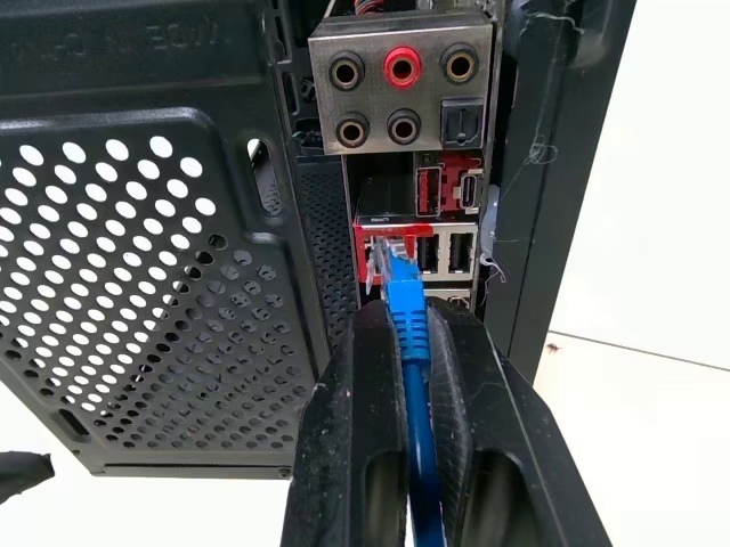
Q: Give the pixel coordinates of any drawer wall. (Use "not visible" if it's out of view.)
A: not visible
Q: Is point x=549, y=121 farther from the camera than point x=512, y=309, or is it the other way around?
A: Point x=512, y=309.
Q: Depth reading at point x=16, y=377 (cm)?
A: 16.1 cm.
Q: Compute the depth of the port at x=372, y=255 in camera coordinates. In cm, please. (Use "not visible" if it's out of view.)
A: 12.6 cm.
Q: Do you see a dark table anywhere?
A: No.
